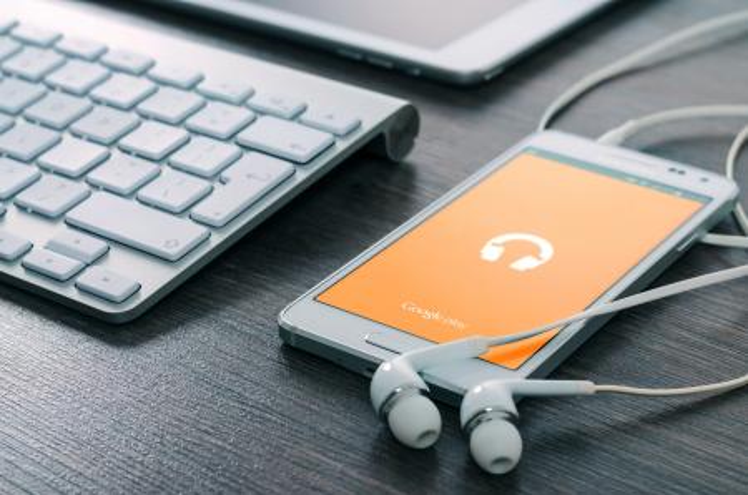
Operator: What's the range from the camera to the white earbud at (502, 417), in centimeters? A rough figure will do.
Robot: 43
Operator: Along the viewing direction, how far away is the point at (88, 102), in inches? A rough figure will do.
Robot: 22
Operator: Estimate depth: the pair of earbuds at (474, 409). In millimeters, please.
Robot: 426
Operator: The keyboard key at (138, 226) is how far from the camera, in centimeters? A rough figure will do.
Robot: 49
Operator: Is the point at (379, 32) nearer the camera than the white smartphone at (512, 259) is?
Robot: No.
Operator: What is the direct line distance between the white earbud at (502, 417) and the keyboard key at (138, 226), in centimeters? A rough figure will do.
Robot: 13
